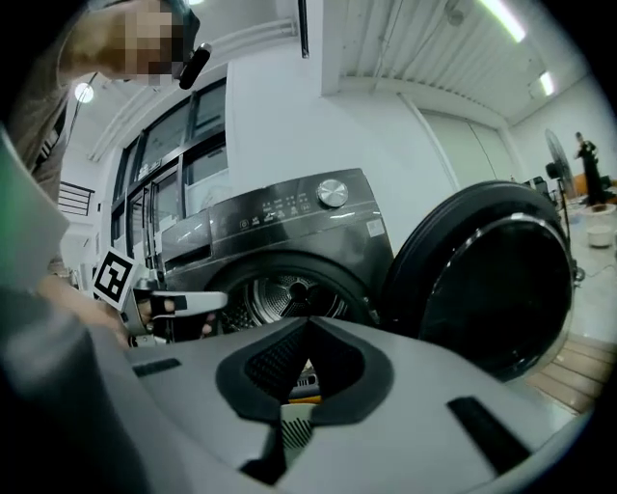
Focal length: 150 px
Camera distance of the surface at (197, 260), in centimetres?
Somewhere near 29.3 cm.
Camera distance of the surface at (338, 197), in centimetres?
I'd say 28.7 cm.
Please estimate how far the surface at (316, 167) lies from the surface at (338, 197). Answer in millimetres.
They're about 1073 mm apart.
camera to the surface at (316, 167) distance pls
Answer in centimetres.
Approximately 118.7 cm.
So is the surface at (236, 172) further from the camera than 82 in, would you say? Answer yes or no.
no
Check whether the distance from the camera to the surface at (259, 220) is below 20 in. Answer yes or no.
yes
